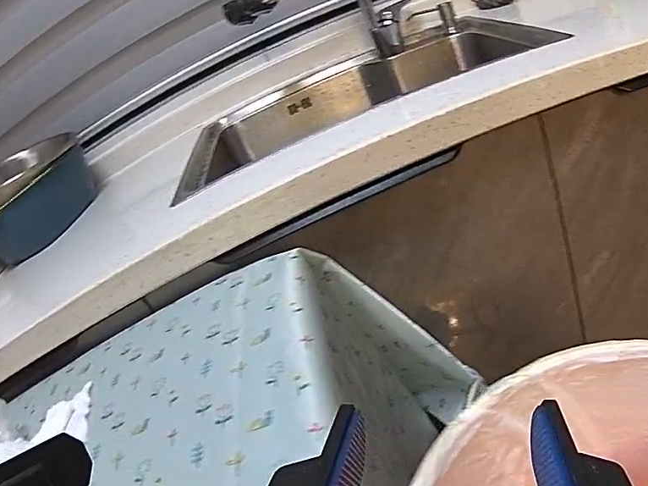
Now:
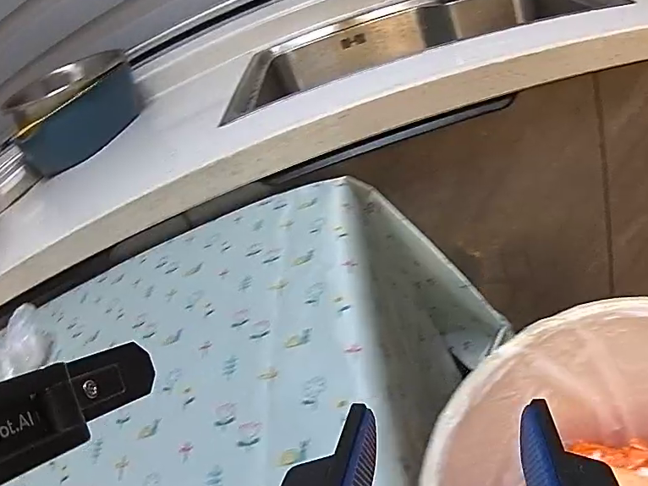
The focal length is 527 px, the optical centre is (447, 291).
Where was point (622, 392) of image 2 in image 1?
[597, 438]
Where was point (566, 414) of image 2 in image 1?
hidden
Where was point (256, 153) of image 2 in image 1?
[208, 231]
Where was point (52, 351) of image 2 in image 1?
[27, 445]
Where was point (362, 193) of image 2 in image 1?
[316, 263]
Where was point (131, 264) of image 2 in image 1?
[96, 353]
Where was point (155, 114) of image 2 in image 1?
[111, 196]
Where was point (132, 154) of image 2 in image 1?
[89, 240]
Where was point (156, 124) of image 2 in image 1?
[113, 206]
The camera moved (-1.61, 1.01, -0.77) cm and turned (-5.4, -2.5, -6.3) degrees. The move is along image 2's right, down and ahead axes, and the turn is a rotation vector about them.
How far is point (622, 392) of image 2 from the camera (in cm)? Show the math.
Match in image 1: (597, 438)
Lens distortion: too large to triangulate
Depth by eye: about 39.0 cm
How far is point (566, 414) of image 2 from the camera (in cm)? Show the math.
Match in image 1: hidden, so can't triangulate
Depth by eye: about 39.4 cm
